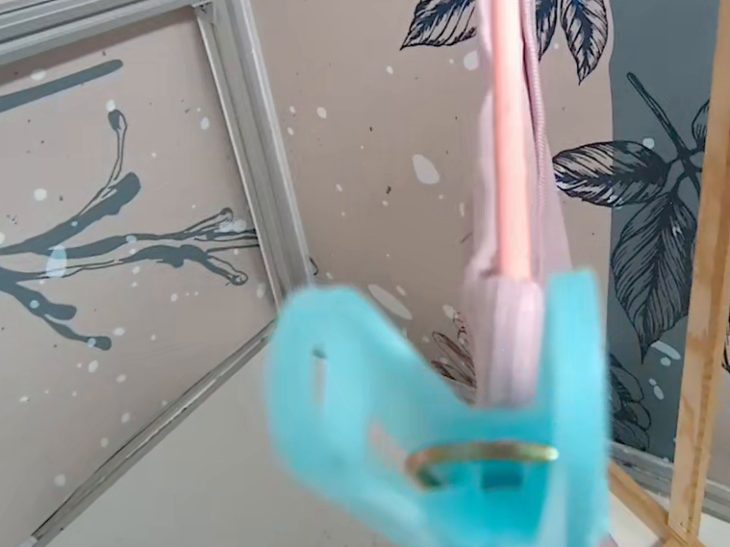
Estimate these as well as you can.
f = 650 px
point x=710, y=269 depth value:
350 mm
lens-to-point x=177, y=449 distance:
762 mm
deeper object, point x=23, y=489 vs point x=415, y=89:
point x=23, y=489
